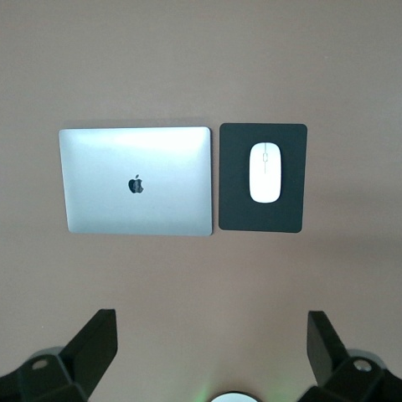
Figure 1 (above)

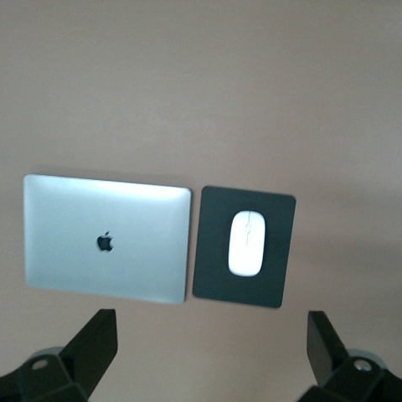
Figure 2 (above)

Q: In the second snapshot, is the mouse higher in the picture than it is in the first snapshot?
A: no
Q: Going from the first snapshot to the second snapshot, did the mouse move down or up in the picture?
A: down
